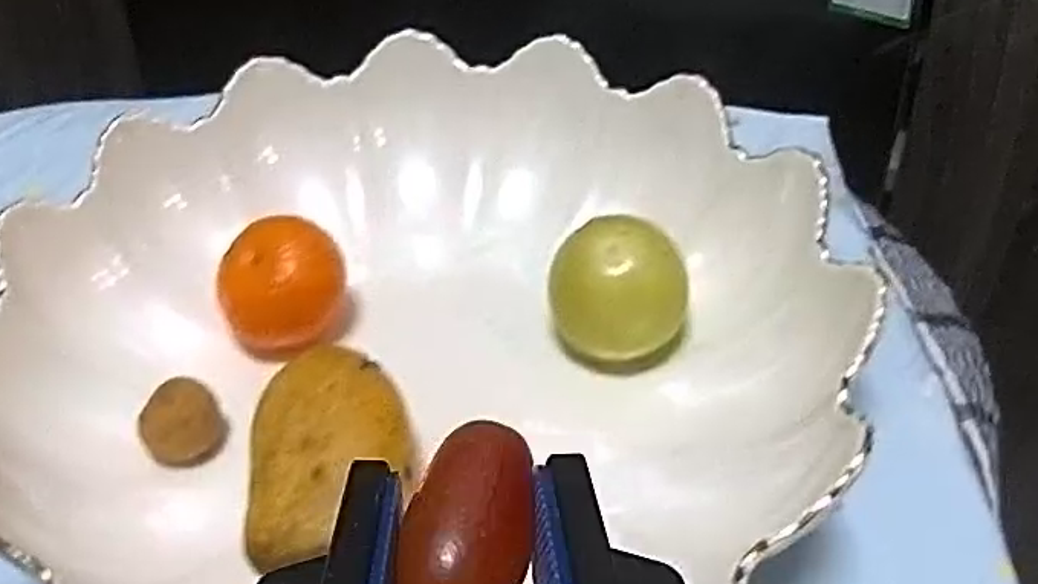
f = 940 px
| grip width for the green round fruit at (615, 291) | 4.7 cm |
| the yellow-brown fruit at (321, 448) compared to the green round fruit at (615, 291), nearer | The yellow-brown fruit |
| nearer the camera, the small red oval fruit at (470, 532) or the tangerine at (283, 283) | The small red oval fruit |
| Euclidean distance the tangerine at (283, 283) to the green round fruit at (615, 291) | 11.0 cm |
